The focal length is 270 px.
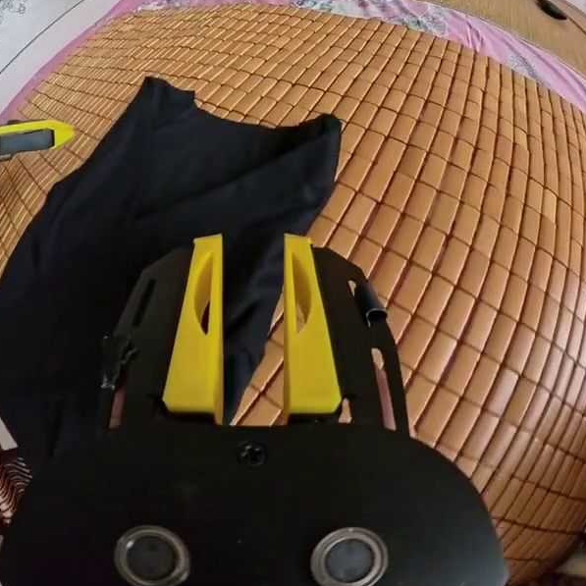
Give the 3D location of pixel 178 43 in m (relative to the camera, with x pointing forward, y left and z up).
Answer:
(0.345, 0.206, 0.462)

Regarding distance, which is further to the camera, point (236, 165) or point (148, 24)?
point (148, 24)

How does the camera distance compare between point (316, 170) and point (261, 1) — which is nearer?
point (316, 170)

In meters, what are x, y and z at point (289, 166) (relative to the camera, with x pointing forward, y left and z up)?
(0.232, 0.002, 0.114)

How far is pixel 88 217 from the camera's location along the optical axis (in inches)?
9.53

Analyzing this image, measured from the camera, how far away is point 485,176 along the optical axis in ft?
0.780

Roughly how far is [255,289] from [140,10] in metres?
0.937

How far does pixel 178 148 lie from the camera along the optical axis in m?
0.273

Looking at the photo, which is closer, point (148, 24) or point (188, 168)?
point (188, 168)

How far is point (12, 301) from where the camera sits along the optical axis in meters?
0.242

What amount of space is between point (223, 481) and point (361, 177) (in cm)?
26.8

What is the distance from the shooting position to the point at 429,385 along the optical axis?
0.686 ft

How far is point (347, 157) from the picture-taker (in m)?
0.260

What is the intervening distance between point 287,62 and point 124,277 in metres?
0.359

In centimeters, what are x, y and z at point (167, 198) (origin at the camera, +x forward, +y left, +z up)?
(25.6, 13.1, 9.6)

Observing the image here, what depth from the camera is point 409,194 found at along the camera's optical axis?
0.805 feet

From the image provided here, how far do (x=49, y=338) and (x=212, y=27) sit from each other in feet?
1.921

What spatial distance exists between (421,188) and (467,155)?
7.9cm

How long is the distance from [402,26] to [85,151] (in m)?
0.570

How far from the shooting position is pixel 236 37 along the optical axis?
1.088 feet

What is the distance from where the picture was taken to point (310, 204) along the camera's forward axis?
0.784 ft
